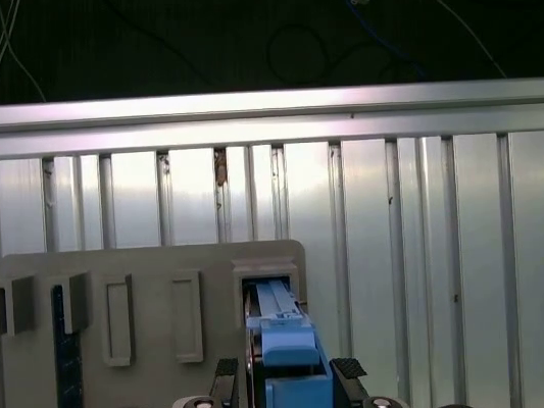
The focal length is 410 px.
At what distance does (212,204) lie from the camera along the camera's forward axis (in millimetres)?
281

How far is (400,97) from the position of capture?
287 millimetres

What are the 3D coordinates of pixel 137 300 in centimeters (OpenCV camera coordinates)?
(-9.0, 6.5, 26.6)

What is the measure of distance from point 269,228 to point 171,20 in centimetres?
102.5

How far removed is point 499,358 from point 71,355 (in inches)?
11.51

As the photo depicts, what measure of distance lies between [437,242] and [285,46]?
96.5cm

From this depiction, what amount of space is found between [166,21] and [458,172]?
1.048 metres

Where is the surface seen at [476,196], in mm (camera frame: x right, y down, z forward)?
(144, -5, 289)

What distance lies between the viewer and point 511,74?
3.819 feet

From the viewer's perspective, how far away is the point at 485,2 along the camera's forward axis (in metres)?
1.166

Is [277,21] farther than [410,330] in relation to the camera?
Yes

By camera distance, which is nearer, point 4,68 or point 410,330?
point 410,330

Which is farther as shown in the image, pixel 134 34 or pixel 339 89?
pixel 134 34

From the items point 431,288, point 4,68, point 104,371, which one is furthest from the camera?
point 4,68

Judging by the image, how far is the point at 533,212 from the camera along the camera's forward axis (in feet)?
0.951

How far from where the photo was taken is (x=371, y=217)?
28.6 cm

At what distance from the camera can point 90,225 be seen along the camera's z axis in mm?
276

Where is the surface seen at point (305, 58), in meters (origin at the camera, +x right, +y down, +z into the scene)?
(0.092, -0.400, 1.134)

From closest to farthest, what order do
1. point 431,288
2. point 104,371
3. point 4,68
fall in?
1. point 104,371
2. point 431,288
3. point 4,68

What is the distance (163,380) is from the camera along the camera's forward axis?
26.4 cm

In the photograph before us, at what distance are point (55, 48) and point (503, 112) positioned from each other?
1.175 meters

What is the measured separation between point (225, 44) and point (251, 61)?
87 mm

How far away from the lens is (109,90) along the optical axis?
1110 millimetres
